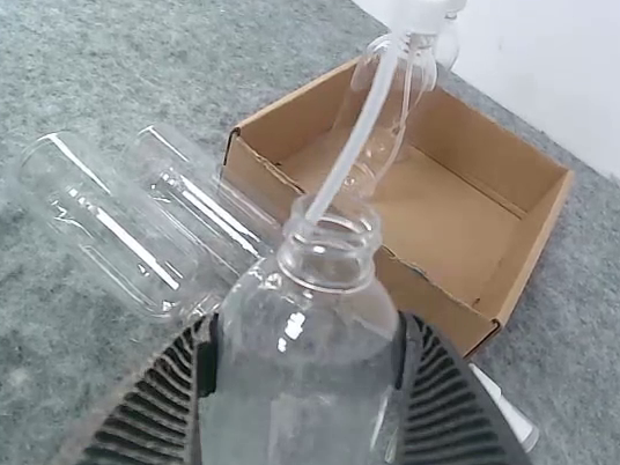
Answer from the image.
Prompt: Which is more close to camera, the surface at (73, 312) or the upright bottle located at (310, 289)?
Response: upright bottle located at (310, 289)

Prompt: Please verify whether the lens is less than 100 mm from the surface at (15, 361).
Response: No

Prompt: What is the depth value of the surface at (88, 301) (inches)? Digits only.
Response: 9.4

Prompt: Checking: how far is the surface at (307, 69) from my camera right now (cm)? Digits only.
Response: 40.5

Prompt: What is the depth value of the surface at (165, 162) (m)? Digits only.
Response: 0.301

